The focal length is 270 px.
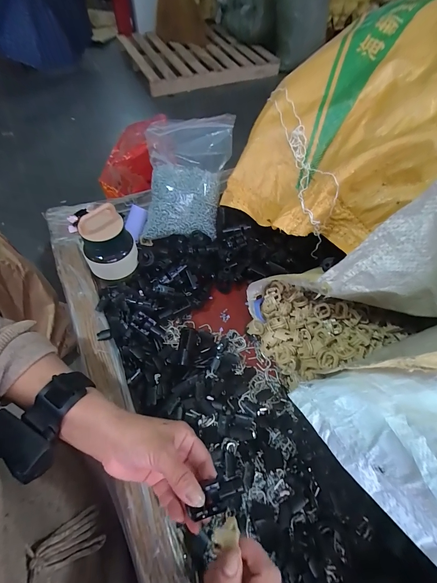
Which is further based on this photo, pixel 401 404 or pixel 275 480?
pixel 275 480

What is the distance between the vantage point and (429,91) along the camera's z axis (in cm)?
35.5

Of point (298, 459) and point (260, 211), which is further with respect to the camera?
point (260, 211)

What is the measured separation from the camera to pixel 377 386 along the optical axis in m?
0.300

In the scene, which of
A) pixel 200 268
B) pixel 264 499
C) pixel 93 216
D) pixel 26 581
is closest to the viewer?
pixel 26 581

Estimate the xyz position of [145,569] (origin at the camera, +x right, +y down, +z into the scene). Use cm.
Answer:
(-7.3, 27.9, 27.3)

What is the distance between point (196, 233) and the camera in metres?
0.477

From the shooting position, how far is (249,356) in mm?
411

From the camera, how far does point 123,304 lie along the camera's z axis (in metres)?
0.412

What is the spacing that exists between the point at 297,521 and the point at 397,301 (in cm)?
27.5

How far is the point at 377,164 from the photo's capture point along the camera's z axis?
1.160ft

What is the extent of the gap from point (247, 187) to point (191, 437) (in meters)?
0.373

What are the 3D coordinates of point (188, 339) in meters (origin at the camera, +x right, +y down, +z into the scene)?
(-0.044, 0.069, 0.391)

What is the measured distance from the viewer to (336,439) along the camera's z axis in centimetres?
28.2

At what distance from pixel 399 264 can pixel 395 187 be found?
0.464 feet

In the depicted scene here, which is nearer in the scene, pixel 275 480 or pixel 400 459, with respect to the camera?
pixel 400 459

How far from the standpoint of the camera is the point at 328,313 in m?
0.412

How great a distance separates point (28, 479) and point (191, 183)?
42.4cm

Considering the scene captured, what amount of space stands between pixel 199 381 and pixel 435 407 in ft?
0.861

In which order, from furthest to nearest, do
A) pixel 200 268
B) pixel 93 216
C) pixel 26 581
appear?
pixel 200 268, pixel 93 216, pixel 26 581

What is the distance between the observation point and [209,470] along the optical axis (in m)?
0.269

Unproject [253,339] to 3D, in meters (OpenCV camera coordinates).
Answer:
(0.054, 0.075, 0.424)

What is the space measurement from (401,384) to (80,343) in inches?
16.05
